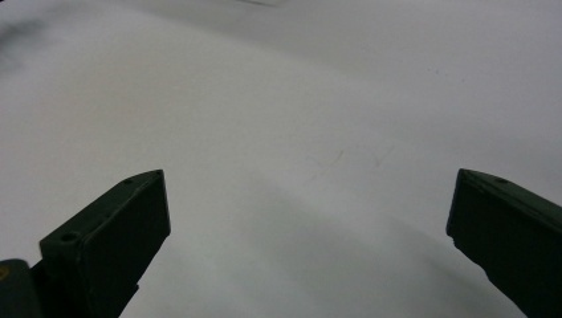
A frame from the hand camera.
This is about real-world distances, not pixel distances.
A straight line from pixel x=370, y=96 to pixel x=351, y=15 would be ninety-five millimetres long.
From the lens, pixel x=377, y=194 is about one hundred thirty-one millimetres away.
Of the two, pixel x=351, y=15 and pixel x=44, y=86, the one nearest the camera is pixel x=351, y=15.
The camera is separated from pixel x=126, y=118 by two hundred six millimetres.
